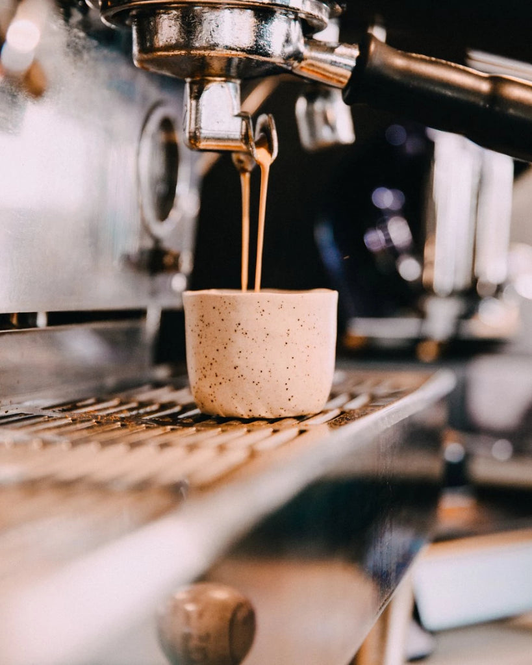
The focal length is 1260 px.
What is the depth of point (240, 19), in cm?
49.3
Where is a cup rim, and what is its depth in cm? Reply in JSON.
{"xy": [257, 293], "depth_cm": 50.3}
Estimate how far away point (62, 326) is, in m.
0.568
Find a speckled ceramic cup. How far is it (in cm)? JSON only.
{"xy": [260, 351], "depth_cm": 50.3}
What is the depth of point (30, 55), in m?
0.516
